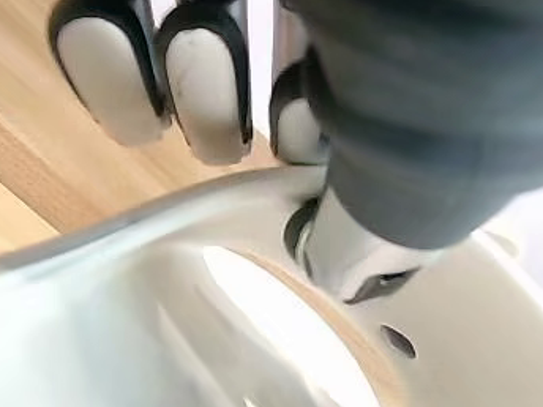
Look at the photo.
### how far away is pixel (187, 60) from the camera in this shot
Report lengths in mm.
82 millimeters

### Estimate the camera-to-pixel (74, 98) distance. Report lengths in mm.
121 millimeters

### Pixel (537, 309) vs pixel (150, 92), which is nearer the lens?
pixel (150, 92)

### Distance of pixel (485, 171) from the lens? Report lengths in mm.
59 millimeters

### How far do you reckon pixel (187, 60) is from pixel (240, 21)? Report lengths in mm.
12 millimeters

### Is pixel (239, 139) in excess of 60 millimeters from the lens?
yes

